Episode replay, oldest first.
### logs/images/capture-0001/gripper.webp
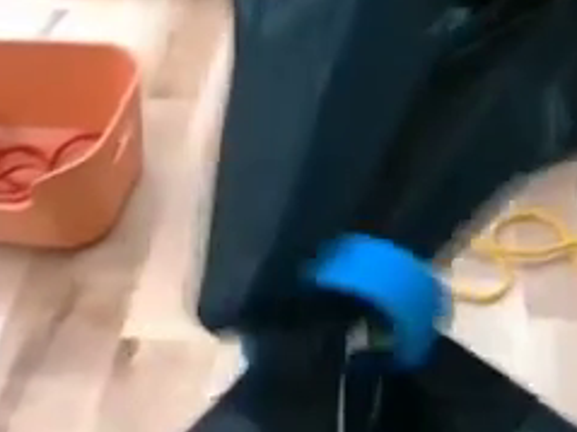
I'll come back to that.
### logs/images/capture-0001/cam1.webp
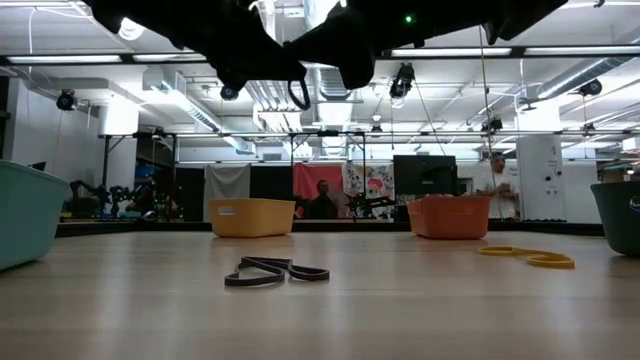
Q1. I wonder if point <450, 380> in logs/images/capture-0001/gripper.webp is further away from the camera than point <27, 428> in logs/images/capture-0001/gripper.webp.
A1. no

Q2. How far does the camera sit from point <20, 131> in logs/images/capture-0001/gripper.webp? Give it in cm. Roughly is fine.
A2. about 44 cm

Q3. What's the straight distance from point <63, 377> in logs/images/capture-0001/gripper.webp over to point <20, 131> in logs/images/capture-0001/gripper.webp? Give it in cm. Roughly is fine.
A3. about 17 cm

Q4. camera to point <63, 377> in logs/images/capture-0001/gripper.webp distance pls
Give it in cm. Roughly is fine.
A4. about 33 cm

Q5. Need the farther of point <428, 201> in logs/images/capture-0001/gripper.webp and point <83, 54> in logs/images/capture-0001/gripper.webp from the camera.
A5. point <83, 54> in logs/images/capture-0001/gripper.webp

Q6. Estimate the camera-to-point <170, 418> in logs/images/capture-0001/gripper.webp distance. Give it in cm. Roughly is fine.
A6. about 31 cm

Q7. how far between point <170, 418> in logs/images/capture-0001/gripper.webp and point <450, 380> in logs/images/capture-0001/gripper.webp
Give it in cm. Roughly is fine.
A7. about 25 cm

